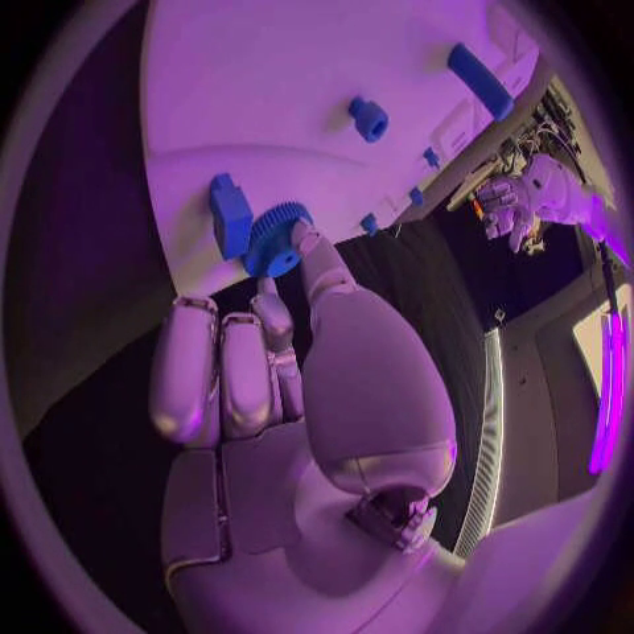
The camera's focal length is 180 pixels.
Estimate the camera's range to the point at (318, 176). -> It's about 0.1m away.
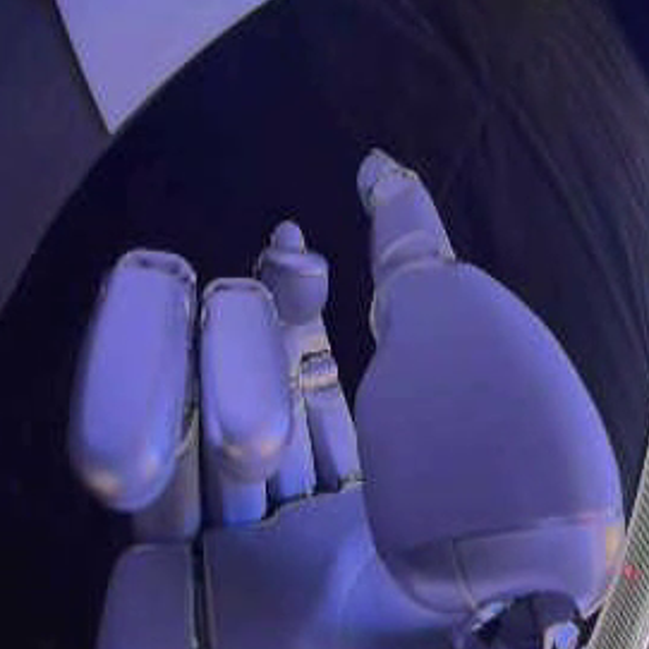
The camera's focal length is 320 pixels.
Estimate the camera's range to the point at (547, 89). -> It's about 0.9m away.
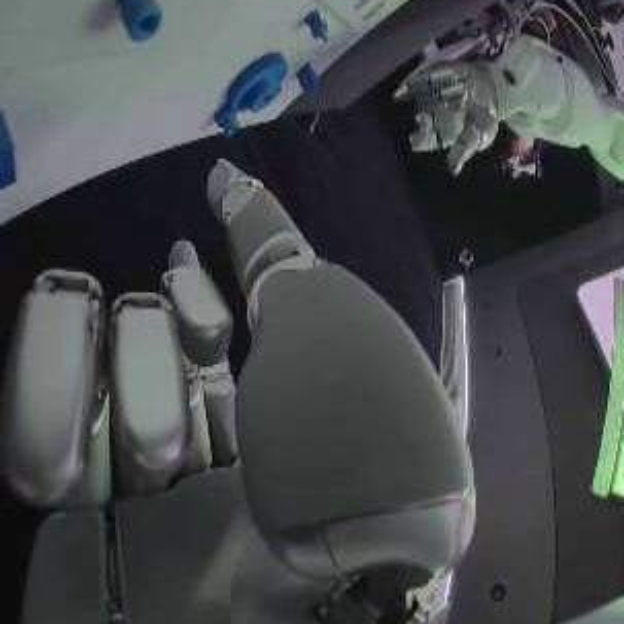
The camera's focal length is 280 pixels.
Estimate the camera's range to the point at (268, 68). -> It's about 0.2m away.
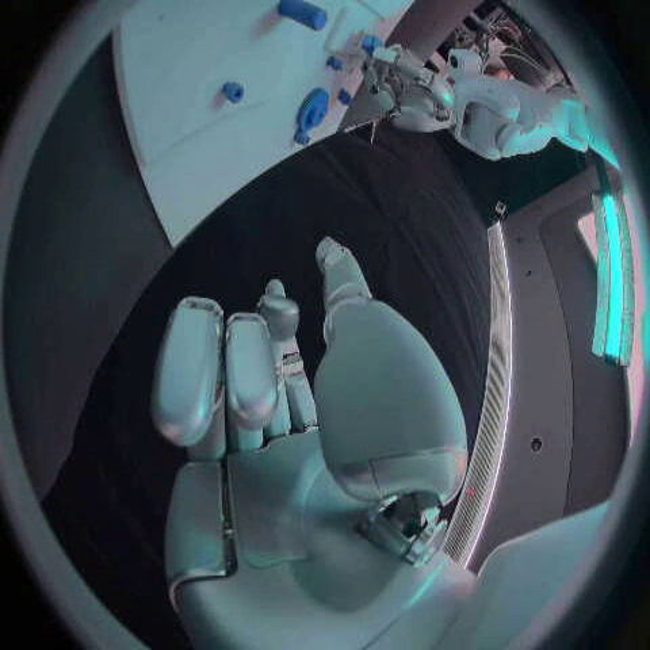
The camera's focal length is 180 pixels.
Estimate the camera's range to the point at (381, 198). -> It's about 0.9m away.
